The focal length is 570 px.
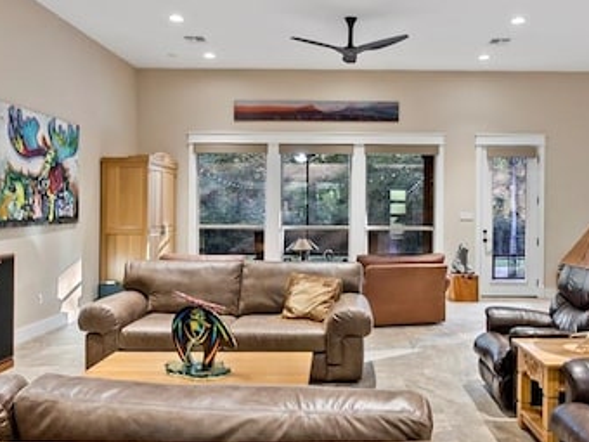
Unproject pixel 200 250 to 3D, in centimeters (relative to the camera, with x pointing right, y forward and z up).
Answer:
(-137, 867, -44)

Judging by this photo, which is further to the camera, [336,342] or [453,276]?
[453,276]

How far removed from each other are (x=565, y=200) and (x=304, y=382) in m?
6.59

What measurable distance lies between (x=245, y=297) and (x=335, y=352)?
1.02 m

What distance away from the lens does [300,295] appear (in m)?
4.45

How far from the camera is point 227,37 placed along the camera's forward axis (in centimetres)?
685

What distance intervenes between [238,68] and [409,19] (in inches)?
124

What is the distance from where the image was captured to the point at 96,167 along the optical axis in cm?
732

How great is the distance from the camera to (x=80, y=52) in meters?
6.83

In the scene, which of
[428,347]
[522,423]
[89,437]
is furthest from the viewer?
[428,347]

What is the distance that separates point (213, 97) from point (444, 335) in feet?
15.9

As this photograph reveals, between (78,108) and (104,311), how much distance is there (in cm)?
348

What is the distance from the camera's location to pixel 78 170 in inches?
266

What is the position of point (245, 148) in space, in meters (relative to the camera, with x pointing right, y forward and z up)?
(-0.70, 8.51, 1.07)

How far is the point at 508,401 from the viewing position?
11.9 feet

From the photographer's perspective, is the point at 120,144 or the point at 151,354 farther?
the point at 120,144

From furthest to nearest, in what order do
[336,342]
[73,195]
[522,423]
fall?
[73,195]
[336,342]
[522,423]

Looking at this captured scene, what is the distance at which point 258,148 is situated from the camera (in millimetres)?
8499

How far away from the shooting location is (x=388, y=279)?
240 inches

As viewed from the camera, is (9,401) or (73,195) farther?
(73,195)

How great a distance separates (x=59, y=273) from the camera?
6.41 metres

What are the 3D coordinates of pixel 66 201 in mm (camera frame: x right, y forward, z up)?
(-2428, 6431, 206)

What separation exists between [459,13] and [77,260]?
5.01m
